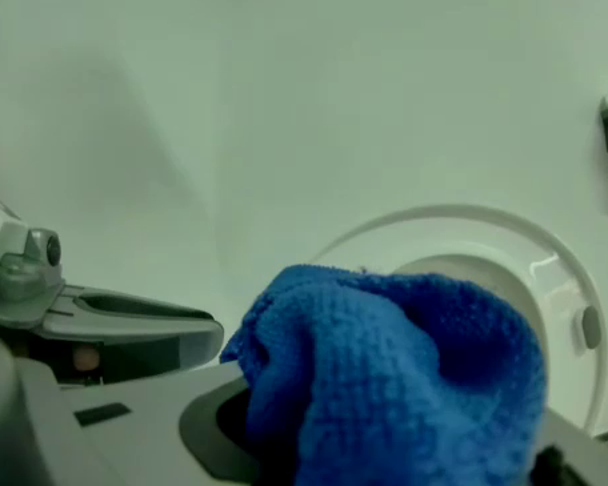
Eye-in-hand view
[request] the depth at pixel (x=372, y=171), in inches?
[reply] 15.2 inches.
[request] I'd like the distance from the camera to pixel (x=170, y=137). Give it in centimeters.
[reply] 41.1 centimeters.
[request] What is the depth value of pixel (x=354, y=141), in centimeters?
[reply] 39.2 centimeters.
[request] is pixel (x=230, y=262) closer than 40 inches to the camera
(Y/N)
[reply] Y.
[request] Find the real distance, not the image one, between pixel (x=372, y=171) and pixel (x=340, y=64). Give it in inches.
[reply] 10.6 inches.
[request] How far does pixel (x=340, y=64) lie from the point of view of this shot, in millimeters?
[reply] 370 millimeters.
